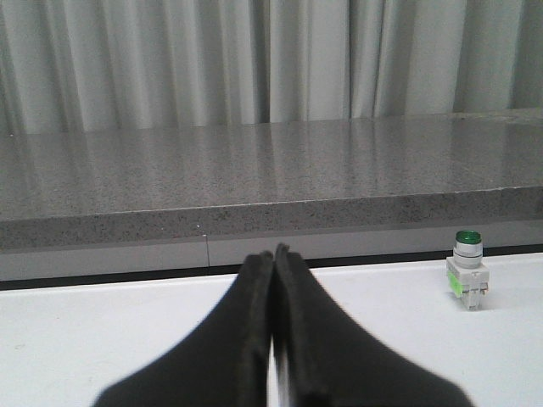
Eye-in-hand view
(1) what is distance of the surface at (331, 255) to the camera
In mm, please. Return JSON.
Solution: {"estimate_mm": 557}
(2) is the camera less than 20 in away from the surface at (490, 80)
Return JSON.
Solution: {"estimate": false}
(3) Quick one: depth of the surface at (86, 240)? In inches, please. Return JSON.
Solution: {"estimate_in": 20.5}
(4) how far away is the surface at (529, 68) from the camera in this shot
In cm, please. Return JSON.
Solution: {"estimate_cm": 114.1}
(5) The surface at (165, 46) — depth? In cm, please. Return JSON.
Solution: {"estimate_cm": 107.7}
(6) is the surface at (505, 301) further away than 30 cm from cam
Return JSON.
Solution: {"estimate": true}
